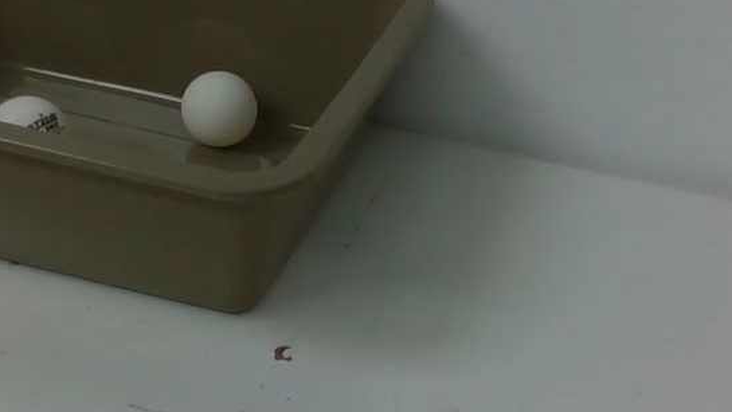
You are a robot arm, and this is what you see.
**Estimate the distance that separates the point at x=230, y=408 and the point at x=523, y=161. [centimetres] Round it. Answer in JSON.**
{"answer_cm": 25}

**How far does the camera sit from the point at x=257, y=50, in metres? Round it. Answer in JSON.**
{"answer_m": 0.67}

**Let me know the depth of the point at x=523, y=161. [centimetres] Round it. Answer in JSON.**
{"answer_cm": 67}

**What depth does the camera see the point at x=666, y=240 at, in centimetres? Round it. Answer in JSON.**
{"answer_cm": 61}

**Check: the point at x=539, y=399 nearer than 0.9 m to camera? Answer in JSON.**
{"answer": true}

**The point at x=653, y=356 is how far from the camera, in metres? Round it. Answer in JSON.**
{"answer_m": 0.54}

